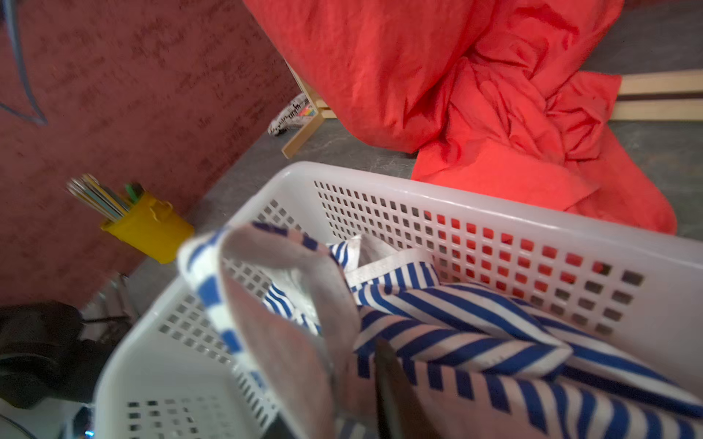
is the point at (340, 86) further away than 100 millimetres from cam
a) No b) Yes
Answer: b
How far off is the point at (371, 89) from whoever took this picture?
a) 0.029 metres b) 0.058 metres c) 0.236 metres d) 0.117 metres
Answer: c
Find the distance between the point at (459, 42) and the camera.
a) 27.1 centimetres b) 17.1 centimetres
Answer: a
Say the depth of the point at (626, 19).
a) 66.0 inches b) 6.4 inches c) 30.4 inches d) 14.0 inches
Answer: d
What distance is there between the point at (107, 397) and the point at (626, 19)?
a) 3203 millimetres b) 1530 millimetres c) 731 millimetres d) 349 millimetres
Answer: c
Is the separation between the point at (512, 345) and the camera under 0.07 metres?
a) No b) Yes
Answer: a
